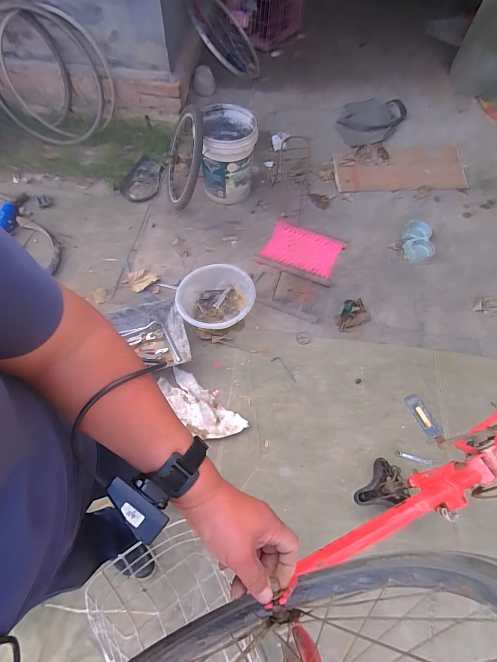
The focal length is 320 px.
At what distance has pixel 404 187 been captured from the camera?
5.514 feet

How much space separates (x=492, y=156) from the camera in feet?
5.512

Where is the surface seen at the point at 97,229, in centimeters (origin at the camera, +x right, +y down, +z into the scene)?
(-79.5, -53.3, 169.9)

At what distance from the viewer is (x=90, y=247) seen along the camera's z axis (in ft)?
5.407

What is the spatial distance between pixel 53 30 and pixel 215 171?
1.192m

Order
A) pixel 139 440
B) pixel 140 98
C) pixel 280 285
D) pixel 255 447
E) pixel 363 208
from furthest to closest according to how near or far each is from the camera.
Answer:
pixel 140 98, pixel 363 208, pixel 280 285, pixel 255 447, pixel 139 440

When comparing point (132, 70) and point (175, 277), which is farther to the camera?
point (132, 70)

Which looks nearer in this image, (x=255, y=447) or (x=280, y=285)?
(x=255, y=447)

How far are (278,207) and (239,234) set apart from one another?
26.2 cm

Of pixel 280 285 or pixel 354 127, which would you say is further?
pixel 354 127

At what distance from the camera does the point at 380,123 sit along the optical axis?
1.707 metres

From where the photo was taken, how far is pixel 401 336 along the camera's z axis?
4.521ft

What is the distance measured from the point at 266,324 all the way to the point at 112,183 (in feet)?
4.075

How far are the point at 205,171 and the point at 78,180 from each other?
0.811m

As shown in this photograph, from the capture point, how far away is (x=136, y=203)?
70.34 inches

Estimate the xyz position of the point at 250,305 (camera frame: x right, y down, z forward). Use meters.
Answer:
(0.009, -0.106, 1.344)

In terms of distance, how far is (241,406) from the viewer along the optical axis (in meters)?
1.275

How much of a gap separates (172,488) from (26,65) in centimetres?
259.2

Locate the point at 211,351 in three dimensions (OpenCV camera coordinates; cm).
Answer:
(-16.4, 9.3, 138.8)

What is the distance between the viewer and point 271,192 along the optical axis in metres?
1.760

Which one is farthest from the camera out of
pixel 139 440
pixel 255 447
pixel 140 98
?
pixel 140 98

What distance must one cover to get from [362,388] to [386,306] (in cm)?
41.5

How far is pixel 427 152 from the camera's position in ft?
5.460
